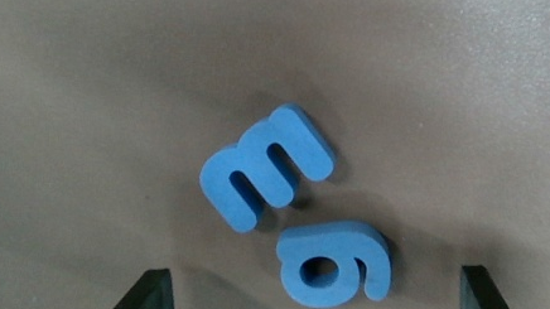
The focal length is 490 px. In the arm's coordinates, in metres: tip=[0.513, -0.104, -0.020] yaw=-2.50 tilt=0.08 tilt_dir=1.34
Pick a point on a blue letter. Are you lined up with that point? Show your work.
Blue letter: at (348, 244)
Where the gripper would land: (317, 275)
Gap right in the picture: about 0.011 m
Gap up in the picture: about 0.020 m
Picture right, in the arm's axes = (cos(yaw), sin(yaw)) = (cos(-2.50), sin(-2.50)) = (-0.801, -0.598)
Picture up, in the arm's axes = (-sin(yaw), cos(yaw)) = (0.598, -0.801)
Move = gap right * picture right + gap up * picture up = 0.011 * (-0.801, -0.598) + 0.020 * (0.598, -0.801) = (0.003, -0.023) m
Goal = tip + move = (0.513, -0.104) + (0.003, -0.023) = (0.516, -0.127) m
Length of the move = sqrt(0.003^2 + (-0.023)^2) = 0.023 m
Lined up (within 0.02 m)? 0.023 >= 0.02, so no
